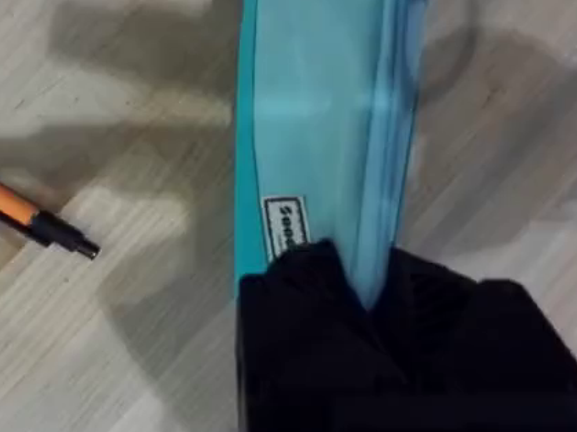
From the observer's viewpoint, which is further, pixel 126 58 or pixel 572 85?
pixel 572 85

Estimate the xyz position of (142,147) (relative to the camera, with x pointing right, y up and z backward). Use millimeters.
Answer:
(-71, 33, -239)

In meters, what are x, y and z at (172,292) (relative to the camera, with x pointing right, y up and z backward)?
(-0.058, -0.038, -0.245)

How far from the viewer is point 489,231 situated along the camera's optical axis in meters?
0.30

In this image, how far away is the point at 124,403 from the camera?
0.787 ft

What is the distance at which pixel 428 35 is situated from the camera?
0.923 ft

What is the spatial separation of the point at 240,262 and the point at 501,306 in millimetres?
129

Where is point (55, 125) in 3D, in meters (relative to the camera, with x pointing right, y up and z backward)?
(-0.110, 0.043, -0.227)

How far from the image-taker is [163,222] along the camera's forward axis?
0.797ft

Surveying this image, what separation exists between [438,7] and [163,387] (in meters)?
0.25

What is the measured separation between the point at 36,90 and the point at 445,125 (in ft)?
0.70

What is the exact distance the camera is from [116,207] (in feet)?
0.78

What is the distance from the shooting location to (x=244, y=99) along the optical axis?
23.1cm

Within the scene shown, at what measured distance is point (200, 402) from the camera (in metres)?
0.25

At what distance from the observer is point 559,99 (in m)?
0.31

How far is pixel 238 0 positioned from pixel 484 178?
0.16 metres

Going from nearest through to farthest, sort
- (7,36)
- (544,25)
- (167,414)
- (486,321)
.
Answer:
(486,321)
(7,36)
(167,414)
(544,25)

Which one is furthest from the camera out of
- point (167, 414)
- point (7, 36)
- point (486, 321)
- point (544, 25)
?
point (544, 25)

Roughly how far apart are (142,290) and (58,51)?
0.398 ft

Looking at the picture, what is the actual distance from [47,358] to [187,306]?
7.1 cm

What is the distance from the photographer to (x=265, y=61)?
0.22m

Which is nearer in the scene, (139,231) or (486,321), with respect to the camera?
(486,321)

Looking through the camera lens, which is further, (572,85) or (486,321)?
(572,85)
